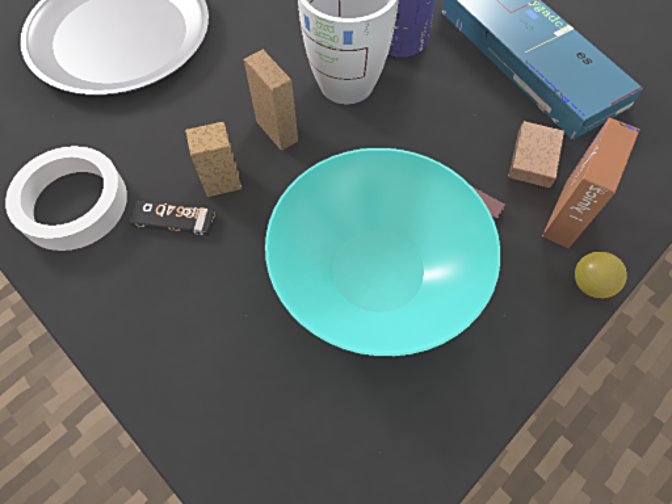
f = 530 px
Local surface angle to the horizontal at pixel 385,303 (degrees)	1°
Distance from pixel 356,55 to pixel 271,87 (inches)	3.5 inches
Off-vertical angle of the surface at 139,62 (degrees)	90°
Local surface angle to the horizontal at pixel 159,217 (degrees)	0°
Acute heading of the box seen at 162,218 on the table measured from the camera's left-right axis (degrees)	7°
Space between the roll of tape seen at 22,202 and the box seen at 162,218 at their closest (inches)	0.5 inches
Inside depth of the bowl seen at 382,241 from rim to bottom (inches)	2.1 inches
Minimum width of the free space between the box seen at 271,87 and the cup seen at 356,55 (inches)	1.7 inches
